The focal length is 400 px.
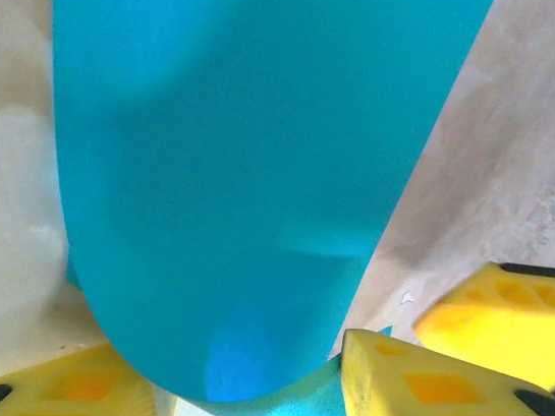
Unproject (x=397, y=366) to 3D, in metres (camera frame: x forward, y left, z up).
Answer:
(0.072, -0.021, -0.028)

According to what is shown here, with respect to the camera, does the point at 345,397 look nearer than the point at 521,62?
Yes

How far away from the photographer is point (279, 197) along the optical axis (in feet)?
0.30

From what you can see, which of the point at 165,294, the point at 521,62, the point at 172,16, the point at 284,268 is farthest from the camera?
the point at 521,62

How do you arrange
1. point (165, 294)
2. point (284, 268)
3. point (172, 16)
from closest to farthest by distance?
1. point (172, 16)
2. point (165, 294)
3. point (284, 268)

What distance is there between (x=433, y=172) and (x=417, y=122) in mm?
30

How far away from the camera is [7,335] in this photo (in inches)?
2.55

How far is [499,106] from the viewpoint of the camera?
0.14 m

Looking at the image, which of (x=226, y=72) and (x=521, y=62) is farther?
(x=521, y=62)

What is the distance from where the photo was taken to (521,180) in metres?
0.21

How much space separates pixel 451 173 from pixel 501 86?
0.03 meters

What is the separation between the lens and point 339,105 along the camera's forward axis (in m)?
0.09

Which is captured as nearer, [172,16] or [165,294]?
[172,16]

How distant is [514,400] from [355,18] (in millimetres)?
71

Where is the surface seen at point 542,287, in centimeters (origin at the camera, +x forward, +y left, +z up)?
(13.5, -8.6, -2.6)

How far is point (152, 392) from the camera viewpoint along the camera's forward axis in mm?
72

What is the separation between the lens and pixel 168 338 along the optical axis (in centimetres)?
8.4

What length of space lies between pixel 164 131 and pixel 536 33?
0.13 m

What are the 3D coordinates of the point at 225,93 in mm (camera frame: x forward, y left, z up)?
(68, 9, 20)

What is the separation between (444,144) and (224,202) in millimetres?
86

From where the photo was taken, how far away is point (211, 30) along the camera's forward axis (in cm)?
6.0

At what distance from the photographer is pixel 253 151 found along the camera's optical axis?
0.08m

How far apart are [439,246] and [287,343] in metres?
0.09
